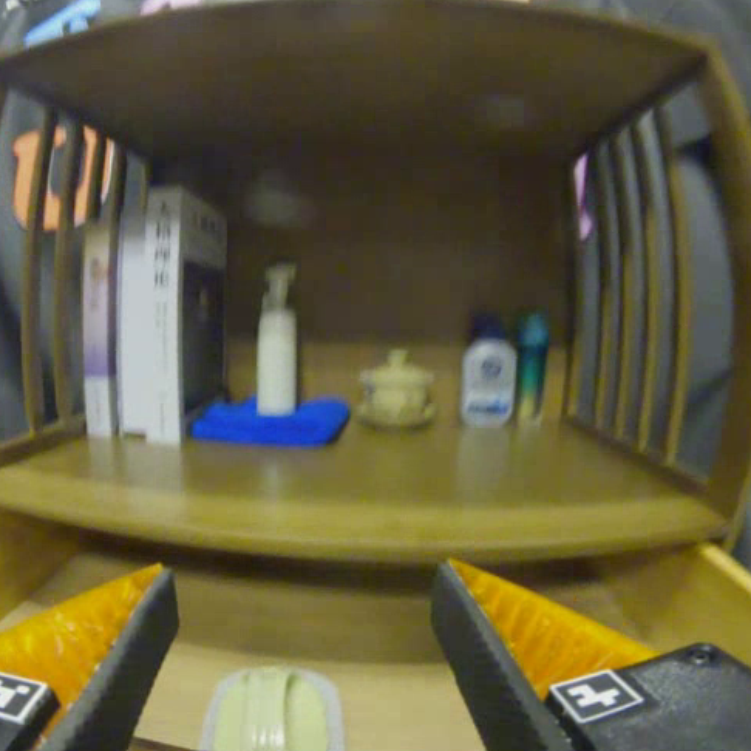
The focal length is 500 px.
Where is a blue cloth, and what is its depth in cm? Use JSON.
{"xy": [229, 422], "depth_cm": 46.7}
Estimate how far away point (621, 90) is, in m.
0.30
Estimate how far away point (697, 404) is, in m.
0.72
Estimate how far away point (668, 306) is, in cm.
34.4
